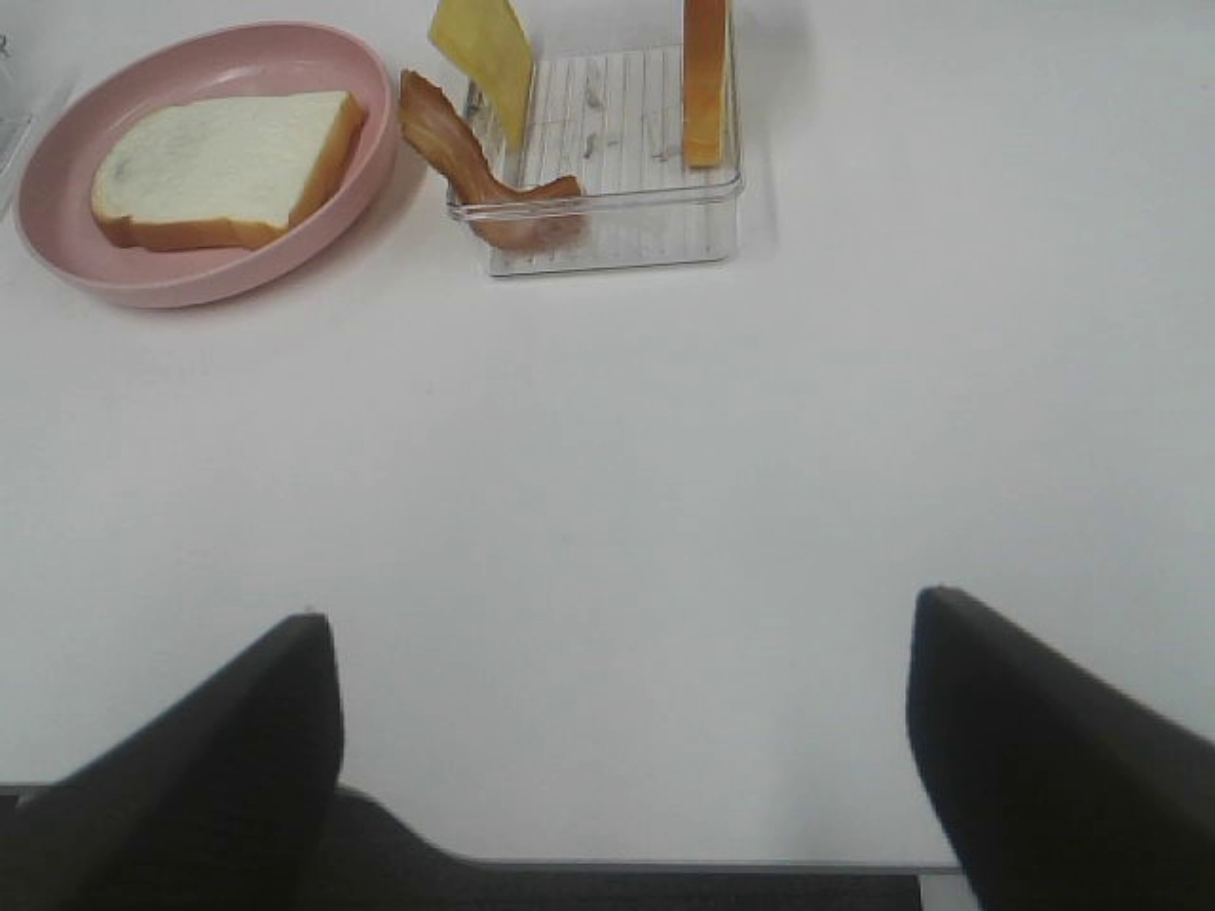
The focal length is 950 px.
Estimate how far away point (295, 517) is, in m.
0.40
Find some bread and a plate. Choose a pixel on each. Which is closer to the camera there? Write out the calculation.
Bread: pixel (217, 171), depth ~ 49.2 cm
Plate: pixel (268, 57), depth ~ 56.9 cm
Depths: 49.2 < 56.9
Answer: bread
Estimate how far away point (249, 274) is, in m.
0.46
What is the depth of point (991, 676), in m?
0.10
